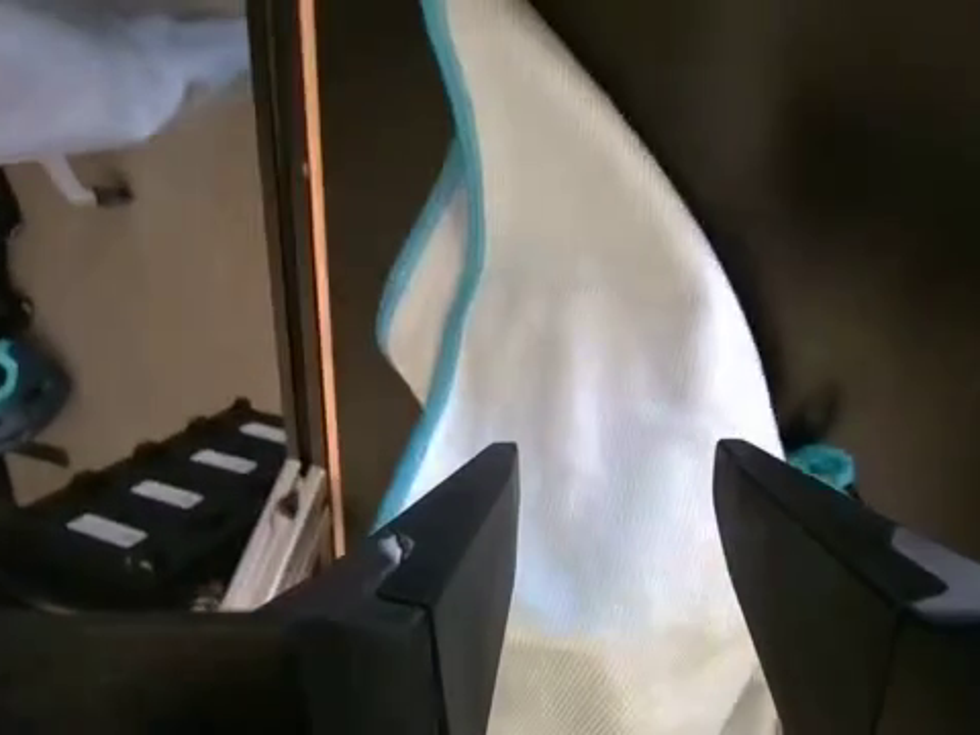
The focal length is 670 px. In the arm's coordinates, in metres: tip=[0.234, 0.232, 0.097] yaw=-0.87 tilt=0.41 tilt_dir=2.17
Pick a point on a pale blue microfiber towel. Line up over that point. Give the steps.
Pale blue microfiber towel: at (595, 388)
Spot straight below the gripper: (719, 363)
Error right in the picture ≈ -0.032 m
Error up in the picture ≈ -0.010 m
Picture right, in the arm's axes = (cos(yaw), sin(yaw)) = (cos(-0.87), sin(-0.87)) = (0.645, -0.764)
Picture up, in the arm's axes = (-sin(yaw), cos(yaw)) = (0.764, 0.645)
Move = error right * picture right + error up * picture up = -0.032 * (0.645, -0.764) + (-0.010) * (0.764, 0.645) = (-0.028, 0.018) m
Target = tip + move = (0.234, 0.232) + (-0.028, 0.018) = (0.206, 0.250) m
Length of the move = sqrt((-0.028)^2 + 0.018^2) = 0.033 m
Lined up already (within 0.02 m)? 0.033 >= 0.02, so no
